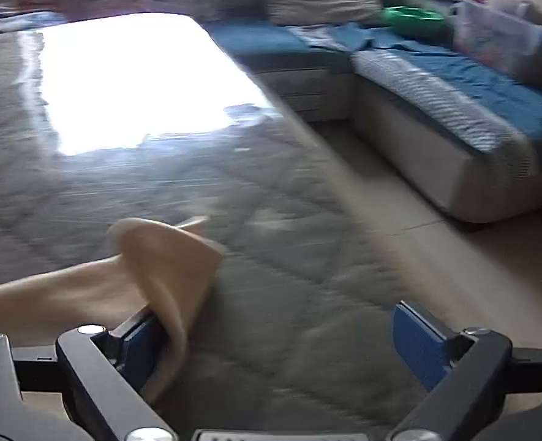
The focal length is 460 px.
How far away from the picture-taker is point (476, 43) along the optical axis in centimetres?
165.5

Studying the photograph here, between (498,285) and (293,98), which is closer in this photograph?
(498,285)

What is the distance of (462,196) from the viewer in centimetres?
133.7

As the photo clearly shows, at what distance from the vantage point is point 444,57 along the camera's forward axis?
1668 mm

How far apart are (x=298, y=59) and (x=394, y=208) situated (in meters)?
0.65

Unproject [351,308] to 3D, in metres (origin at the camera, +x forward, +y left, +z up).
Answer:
(0.195, -0.035, -0.038)

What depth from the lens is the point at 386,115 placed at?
1584 mm

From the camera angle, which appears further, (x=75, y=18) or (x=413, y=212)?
(x=75, y=18)

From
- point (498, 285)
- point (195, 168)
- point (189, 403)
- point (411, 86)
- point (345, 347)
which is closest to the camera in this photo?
point (189, 403)

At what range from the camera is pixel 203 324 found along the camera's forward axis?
0.18 meters

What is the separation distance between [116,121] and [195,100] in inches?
2.73

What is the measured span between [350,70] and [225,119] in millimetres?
1478

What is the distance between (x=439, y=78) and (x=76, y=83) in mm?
1358

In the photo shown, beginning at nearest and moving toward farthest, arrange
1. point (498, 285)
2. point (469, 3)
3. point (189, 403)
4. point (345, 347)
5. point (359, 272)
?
point (189, 403)
point (345, 347)
point (359, 272)
point (498, 285)
point (469, 3)

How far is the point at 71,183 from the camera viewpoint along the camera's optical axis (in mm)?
249

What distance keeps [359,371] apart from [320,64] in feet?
5.28

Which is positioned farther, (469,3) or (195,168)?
(469,3)

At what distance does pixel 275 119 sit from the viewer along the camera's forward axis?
0.34m

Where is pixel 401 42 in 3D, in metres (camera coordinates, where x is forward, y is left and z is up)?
(1.761, -0.549, 0.746)

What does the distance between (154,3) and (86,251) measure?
5.980 ft

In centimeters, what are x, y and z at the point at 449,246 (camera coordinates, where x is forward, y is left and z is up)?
(133.9, -55.5, -8.6)

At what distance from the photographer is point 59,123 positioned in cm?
30.5

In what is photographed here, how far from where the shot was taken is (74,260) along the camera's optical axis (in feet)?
0.66
